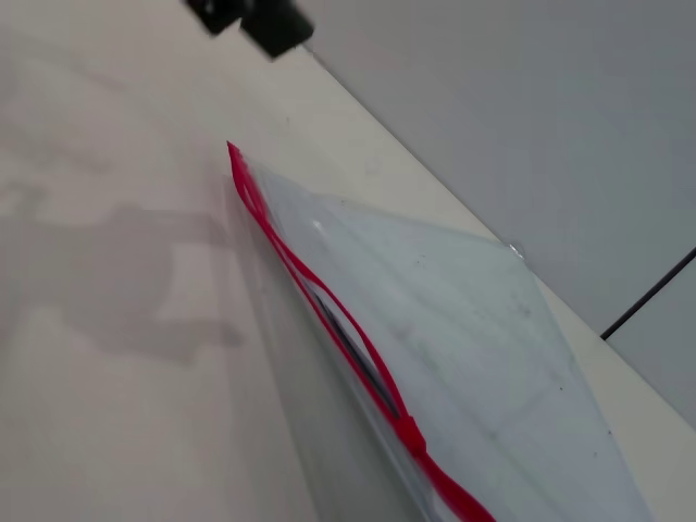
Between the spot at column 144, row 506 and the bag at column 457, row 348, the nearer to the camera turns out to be the spot at column 144, row 506.
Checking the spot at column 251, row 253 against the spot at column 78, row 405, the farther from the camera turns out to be the spot at column 251, row 253.
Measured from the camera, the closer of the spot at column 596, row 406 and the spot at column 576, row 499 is the spot at column 576, row 499.
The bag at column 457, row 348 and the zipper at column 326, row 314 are 84 mm apart.
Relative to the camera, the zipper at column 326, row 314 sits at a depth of 366 mm.
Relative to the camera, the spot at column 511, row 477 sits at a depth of 340 mm.
